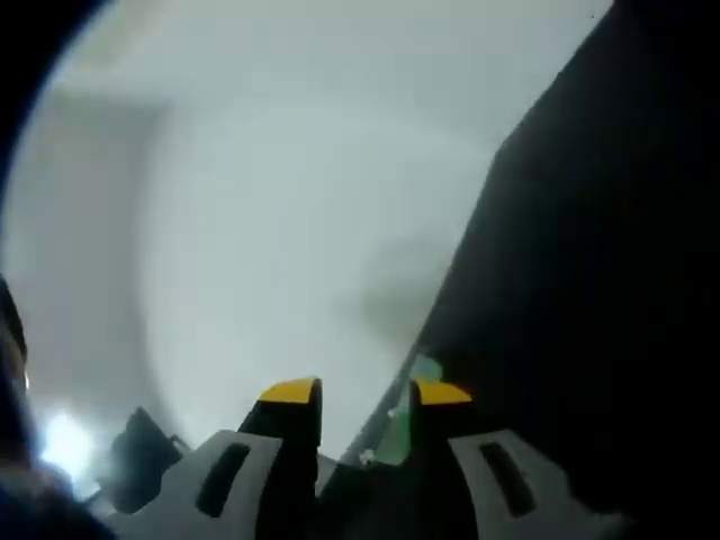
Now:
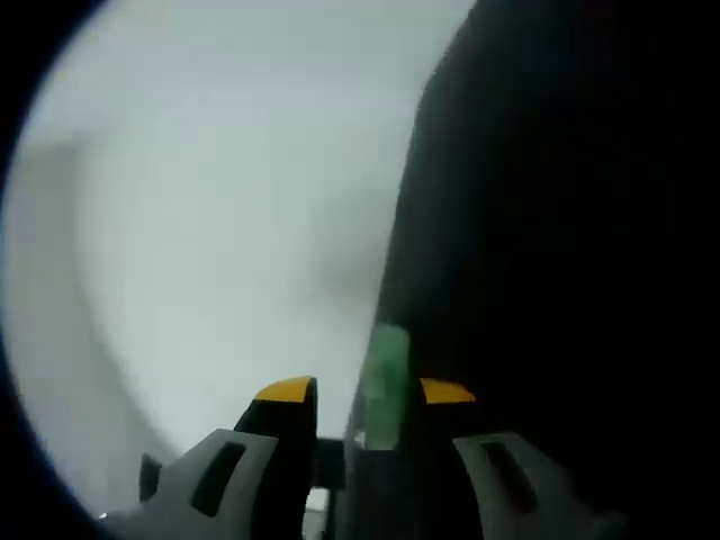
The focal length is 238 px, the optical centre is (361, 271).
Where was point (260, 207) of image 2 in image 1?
[330, 223]
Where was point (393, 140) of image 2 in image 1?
[464, 189]
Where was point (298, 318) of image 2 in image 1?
[338, 334]
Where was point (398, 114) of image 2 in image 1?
[473, 166]
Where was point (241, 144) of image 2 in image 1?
[324, 161]
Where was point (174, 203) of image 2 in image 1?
[249, 196]
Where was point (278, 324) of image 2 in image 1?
[318, 334]
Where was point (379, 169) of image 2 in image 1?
[447, 215]
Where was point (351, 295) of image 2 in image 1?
[394, 325]
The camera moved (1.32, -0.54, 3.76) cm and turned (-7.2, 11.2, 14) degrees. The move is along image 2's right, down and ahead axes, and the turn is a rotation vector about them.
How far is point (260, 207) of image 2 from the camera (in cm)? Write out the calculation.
Match in image 1: (330, 223)
Lens distortion: too large to triangulate
Depth by eye: about 52.5 cm
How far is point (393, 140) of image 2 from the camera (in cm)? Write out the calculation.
Match in image 1: (464, 189)
Lens distortion: too large to triangulate
Depth by eye: about 47.0 cm
